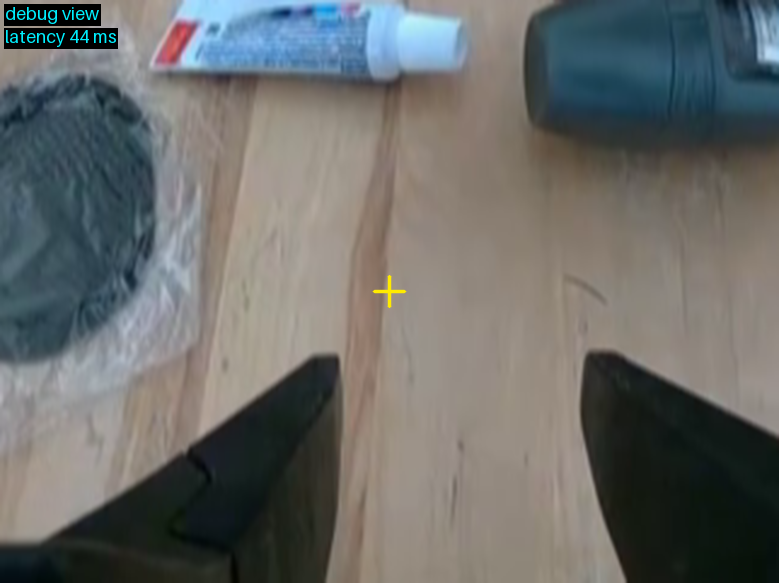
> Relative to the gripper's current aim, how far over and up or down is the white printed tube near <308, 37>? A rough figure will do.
0.04 m to the left, then 0.03 m up
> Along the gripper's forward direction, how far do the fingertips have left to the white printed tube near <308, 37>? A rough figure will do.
roughly 0.15 m
